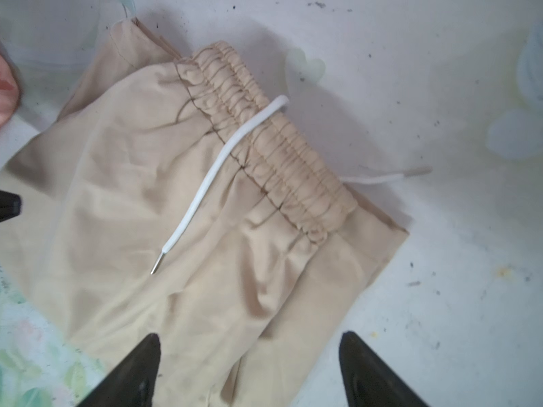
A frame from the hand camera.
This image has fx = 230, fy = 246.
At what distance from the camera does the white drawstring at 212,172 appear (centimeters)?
15

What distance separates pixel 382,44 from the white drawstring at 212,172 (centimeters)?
16

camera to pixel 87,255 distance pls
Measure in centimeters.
16

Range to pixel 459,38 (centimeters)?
18

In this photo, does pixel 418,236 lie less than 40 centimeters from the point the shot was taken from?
Yes

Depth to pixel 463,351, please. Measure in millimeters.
186

